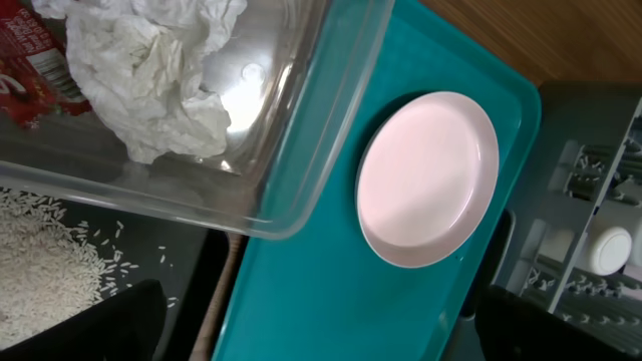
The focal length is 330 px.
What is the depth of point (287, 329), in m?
0.331
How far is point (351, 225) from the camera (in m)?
0.332
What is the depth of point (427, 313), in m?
0.418
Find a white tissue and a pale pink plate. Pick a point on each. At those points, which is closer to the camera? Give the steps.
White tissue: at (141, 41), depth ~ 17.5 cm
Pale pink plate: at (426, 179), depth ~ 35.5 cm
Compare the depths: 17.5 < 35.5
Closer: white tissue
